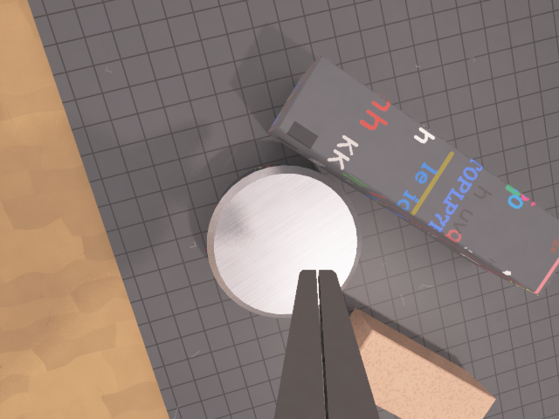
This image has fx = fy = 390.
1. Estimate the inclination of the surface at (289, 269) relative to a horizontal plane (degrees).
0 deg.
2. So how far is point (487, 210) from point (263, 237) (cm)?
11.4 cm.
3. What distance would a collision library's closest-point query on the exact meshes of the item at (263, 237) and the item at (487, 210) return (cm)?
0.5 cm.
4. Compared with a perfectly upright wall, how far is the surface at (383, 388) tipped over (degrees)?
90 deg.
